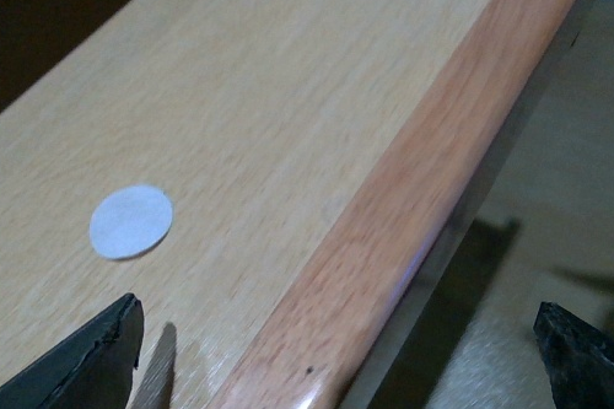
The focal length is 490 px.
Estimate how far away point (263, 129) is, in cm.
15.4
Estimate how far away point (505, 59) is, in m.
0.14
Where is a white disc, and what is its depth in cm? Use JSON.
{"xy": [133, 221], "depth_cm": 14.1}
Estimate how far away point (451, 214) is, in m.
0.12
